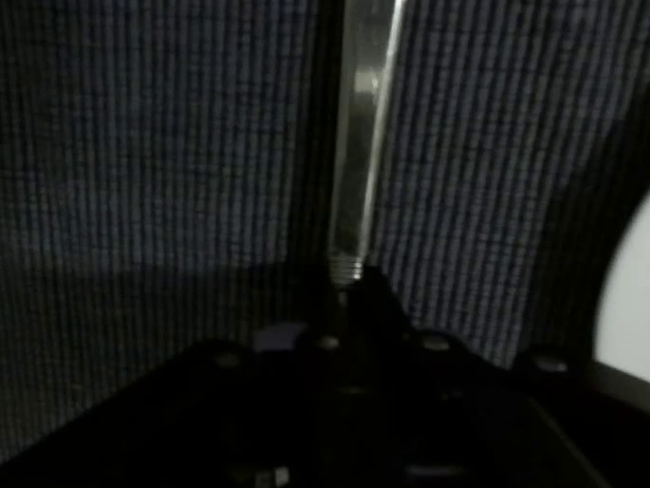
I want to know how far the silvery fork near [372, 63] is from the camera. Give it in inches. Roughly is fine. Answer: Approximately 6 in.
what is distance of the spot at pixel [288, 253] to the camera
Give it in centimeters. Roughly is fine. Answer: Approximately 17 cm.
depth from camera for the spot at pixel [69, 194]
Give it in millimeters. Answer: Approximately 171 mm.
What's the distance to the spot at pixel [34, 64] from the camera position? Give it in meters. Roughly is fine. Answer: Approximately 0.16 m.
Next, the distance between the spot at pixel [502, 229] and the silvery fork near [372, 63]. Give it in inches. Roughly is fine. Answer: Approximately 2 in.
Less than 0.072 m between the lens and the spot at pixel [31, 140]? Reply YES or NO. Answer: NO.
